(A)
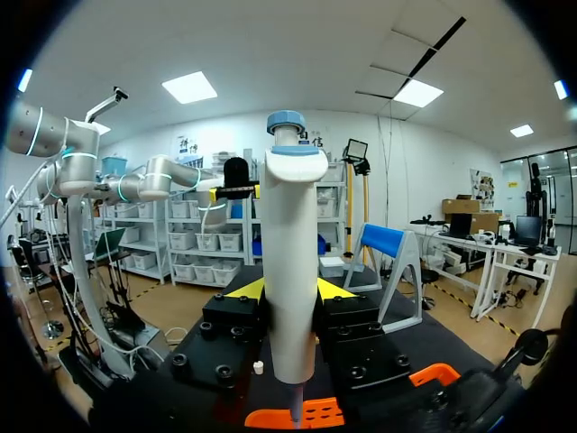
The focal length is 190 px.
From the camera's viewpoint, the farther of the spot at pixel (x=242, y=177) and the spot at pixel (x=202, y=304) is the spot at pixel (x=202, y=304).
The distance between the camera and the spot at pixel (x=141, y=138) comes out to 2.70 m.
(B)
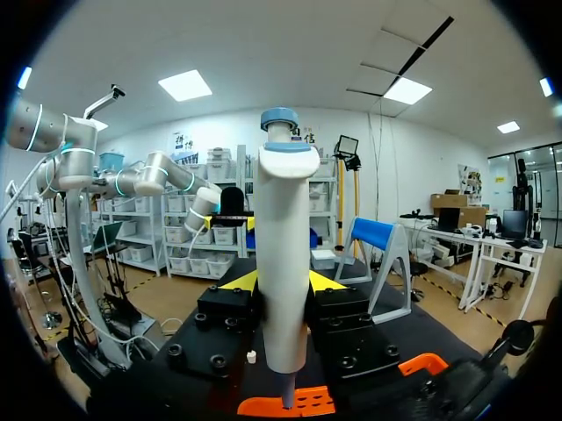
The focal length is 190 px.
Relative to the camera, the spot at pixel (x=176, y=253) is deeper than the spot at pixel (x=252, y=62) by 0.81 m.
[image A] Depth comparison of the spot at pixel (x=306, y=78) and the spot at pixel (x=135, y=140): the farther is the spot at pixel (x=135, y=140).
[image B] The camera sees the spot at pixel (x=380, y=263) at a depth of 2.66 m.
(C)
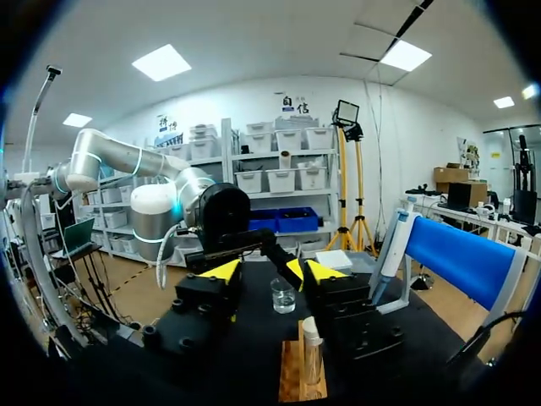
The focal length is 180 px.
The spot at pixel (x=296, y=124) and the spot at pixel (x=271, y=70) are 0.89 m apart.
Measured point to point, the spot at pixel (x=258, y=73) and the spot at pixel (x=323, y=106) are 1.05 m apart.
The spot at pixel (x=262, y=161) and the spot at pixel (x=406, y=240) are 2.09 m apart.
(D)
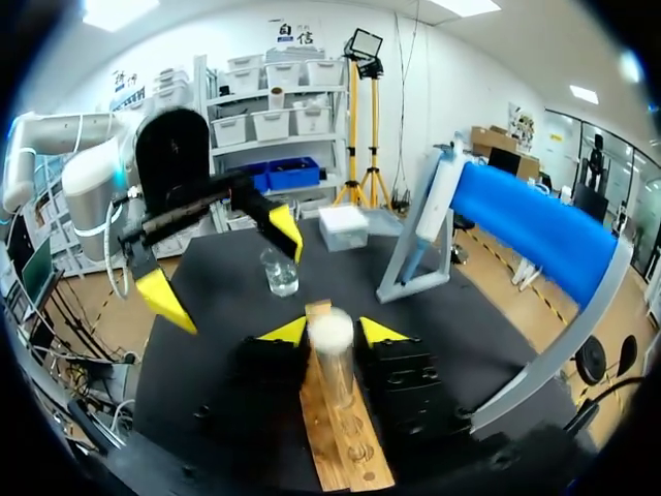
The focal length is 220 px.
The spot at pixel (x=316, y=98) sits 1.32 m from the camera.
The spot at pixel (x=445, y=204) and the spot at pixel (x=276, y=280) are 0.31 m apart.
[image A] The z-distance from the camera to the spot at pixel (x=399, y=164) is 2.71 m.
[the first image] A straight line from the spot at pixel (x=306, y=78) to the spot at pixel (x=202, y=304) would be 2.92 m long.
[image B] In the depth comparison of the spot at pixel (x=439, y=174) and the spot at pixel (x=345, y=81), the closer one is the spot at pixel (x=345, y=81).
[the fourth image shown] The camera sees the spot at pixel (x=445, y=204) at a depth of 0.24 m.
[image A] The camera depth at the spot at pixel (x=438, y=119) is 2.37 m.
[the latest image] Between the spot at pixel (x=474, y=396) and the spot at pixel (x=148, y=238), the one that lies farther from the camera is the spot at pixel (x=474, y=396).
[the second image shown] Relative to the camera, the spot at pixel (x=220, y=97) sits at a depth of 2.30 m.
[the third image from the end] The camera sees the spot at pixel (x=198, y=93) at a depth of 2.03 m.
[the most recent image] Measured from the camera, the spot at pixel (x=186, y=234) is 1.62 m away.
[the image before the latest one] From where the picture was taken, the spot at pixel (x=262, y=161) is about 2.22 m away.
